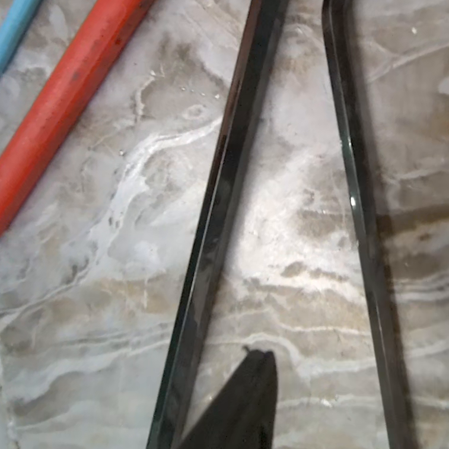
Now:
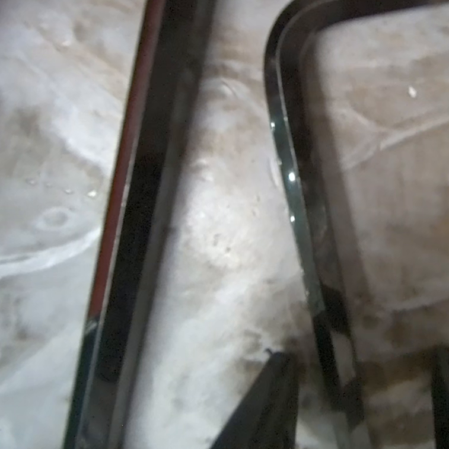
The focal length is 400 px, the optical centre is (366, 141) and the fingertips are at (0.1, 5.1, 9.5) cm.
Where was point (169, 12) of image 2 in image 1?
out of view
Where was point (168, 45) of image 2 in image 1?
[268, 1]
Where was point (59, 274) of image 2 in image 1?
[194, 147]
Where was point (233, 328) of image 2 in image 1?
[296, 187]
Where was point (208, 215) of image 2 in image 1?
[284, 110]
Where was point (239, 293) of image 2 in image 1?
[301, 163]
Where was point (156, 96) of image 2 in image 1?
[259, 35]
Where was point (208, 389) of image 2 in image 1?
[279, 230]
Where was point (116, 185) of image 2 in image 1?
[232, 90]
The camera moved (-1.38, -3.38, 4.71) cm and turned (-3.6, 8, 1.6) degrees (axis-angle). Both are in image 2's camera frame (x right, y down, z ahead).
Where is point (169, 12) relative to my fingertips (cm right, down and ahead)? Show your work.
Same point in image 1: out of view, so can't triangulate
Estimated depth ≈ 7.8 cm
Right of the camera ≈ -3.8 cm
Down from the camera ≈ -2.3 cm
Offset = (right, down, depth) − fingertips = (-3.8, -2.3, 7.8) − (0.1, 5.1, 9.5) = (-3.9, -7.4, -1.7) cm
Would the fingertips close on that exact spot? no
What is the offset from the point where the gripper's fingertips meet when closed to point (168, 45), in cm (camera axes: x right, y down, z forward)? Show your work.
Same point in image 1: (268, 1)
Lens distortion: small, but non-square pixels can throw off triangulation
Estimated depth ≈ 7.8 cm
Right of the camera = (x − centre x) × depth ÷ focal length = (168 − 366) × 7.8 ÷ 400 = -3.9 cm
Down from the camera = (y − centre y) × depth ÷ focal length = (45 − 141) × 7.8 ÷ 400 = -1.9 cm
Offset = (right, down, depth) − fingertips = (-3.9, -1.9, 7.8) − (0.1, 5.1, 9.5) = (-4.0, -7.0, -1.7) cm
Would the fingertips close on that exact spot? no
